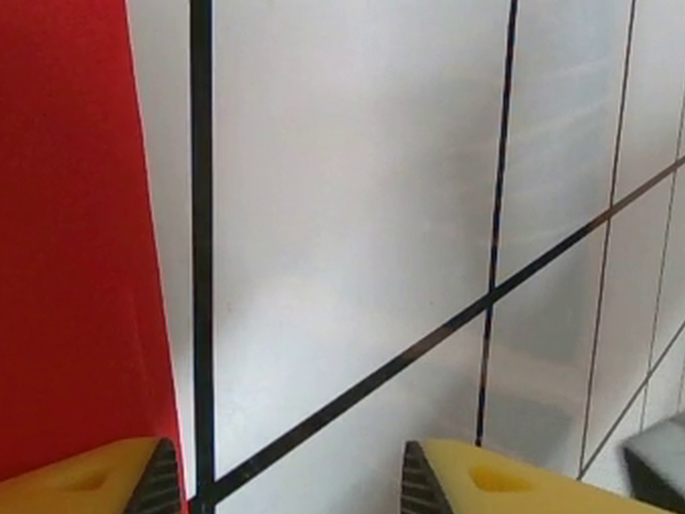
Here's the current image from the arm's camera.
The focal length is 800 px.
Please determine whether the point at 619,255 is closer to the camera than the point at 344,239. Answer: No
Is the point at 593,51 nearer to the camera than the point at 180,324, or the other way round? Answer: The point at 180,324
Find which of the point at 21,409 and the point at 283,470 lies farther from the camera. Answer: The point at 283,470
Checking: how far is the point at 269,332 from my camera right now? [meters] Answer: About 0.121 metres
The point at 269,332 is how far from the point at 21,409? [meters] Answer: About 0.045 metres
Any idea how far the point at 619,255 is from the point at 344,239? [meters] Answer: About 0.193 metres
